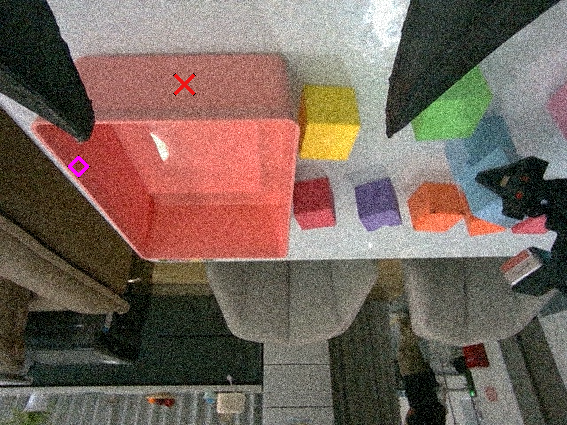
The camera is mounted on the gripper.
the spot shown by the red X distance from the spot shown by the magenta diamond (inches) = 6.2
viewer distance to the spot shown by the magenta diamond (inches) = 15.3
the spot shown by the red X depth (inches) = 13.4
